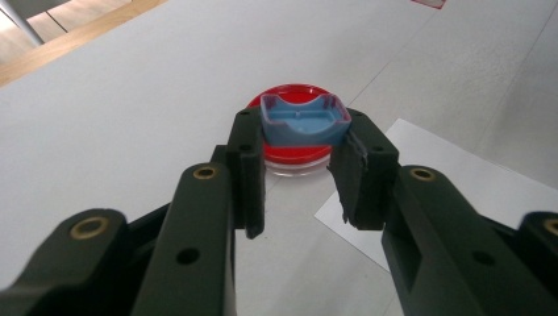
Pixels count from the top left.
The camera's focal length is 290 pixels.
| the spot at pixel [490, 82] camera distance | 23 cm |
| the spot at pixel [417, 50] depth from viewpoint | 27 cm |
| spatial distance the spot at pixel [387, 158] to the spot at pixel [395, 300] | 11 cm |
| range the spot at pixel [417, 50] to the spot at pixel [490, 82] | 7 cm |
